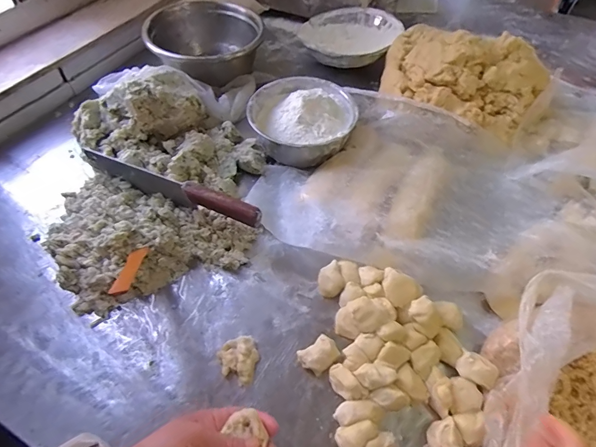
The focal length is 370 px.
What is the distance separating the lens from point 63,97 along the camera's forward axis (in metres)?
0.795

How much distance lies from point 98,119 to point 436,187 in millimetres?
601

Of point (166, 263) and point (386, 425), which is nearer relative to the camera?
point (386, 425)

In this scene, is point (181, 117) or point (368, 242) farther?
point (181, 117)

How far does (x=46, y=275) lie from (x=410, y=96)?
0.681m

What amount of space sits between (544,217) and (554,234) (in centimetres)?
6.6

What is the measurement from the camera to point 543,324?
1.388 ft

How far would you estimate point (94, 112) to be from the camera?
0.649 m

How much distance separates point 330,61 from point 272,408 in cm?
67.9

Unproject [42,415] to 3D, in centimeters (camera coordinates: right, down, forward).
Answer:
(-30.1, 22.7, 43.2)

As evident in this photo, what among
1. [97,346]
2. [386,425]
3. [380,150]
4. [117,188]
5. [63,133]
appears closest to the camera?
[386,425]

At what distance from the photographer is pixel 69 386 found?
454mm

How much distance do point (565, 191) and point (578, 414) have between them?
366 millimetres

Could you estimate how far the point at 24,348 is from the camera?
480 millimetres

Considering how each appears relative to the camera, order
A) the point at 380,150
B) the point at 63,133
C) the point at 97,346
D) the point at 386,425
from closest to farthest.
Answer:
the point at 386,425
the point at 97,346
the point at 380,150
the point at 63,133

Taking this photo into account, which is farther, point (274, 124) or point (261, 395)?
point (274, 124)

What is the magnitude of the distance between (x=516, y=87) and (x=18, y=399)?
894 mm

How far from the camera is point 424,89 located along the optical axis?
0.683 meters

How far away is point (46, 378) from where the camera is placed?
0.461 metres

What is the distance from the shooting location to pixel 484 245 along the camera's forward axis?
536 mm

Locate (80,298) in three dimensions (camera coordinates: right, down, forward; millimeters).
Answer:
(-308, 107, 518)

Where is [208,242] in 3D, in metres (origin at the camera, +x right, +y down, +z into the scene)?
(-0.138, 0.029, 0.562)

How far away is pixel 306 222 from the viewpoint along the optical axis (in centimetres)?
56.6
